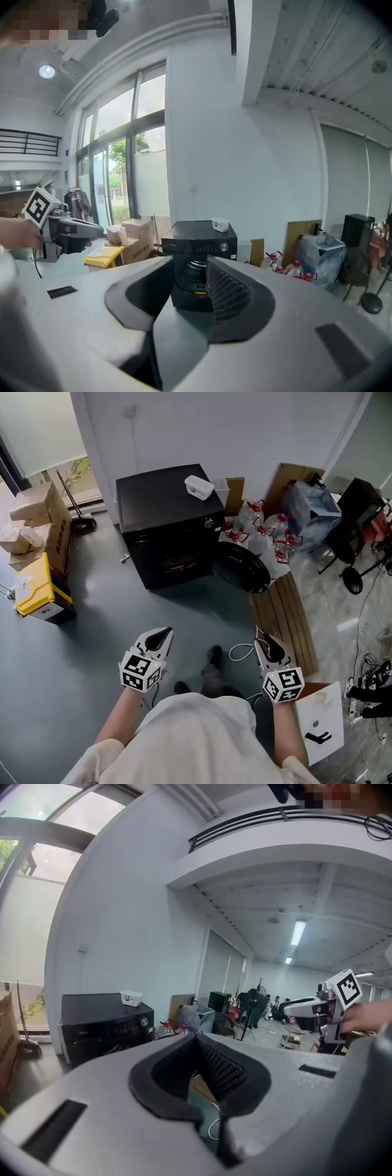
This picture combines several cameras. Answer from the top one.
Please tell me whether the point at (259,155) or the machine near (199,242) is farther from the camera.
point at (259,155)

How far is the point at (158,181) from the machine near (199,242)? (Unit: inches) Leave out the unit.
64.4

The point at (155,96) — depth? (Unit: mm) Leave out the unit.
2036

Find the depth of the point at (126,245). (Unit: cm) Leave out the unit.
146.5

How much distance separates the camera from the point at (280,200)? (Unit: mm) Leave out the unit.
1420

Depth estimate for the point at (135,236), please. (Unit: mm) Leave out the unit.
1729

